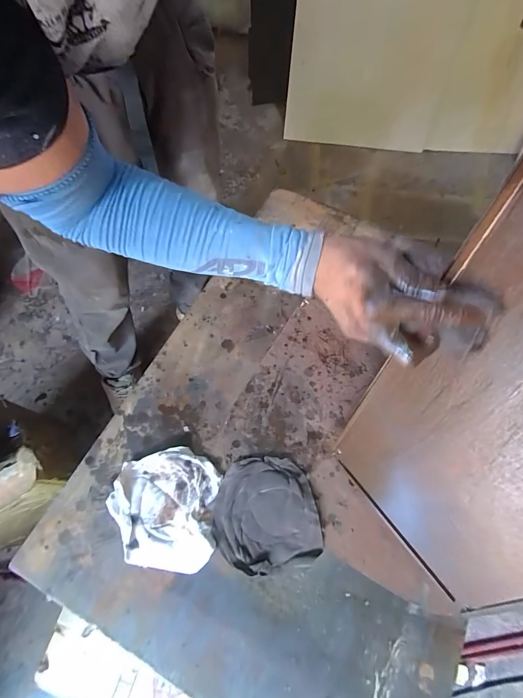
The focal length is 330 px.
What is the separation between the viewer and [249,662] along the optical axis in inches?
17.86

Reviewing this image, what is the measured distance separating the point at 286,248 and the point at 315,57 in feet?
4.958

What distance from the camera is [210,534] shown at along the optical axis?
499 mm

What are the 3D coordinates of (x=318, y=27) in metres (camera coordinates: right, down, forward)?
(0.224, -1.258, 1.273)

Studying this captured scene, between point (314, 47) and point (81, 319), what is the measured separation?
1.426 metres

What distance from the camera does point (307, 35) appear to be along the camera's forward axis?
127.4cm

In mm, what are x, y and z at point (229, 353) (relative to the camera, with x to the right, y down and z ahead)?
(-63, 8, 632)

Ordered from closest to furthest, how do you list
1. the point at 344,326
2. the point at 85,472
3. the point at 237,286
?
the point at 344,326, the point at 85,472, the point at 237,286

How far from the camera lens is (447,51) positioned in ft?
4.298

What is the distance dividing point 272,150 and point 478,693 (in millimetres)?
1918

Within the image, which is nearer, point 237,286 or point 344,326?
point 344,326

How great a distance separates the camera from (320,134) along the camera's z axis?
1.493 meters

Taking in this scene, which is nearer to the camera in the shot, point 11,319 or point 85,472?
point 85,472

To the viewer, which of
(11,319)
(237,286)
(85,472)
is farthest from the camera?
(11,319)

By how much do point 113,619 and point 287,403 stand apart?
16.06 inches

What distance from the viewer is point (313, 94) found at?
1.401 metres

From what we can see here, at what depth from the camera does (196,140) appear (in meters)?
0.548

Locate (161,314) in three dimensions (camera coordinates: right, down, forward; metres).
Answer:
(-0.352, -0.122, 1.147)

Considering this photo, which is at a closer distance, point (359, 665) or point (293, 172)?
point (359, 665)

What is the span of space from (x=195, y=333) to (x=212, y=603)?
44.4 centimetres

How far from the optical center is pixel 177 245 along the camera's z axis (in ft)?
1.021

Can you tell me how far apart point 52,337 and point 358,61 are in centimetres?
163.2

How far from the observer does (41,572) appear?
48.6cm
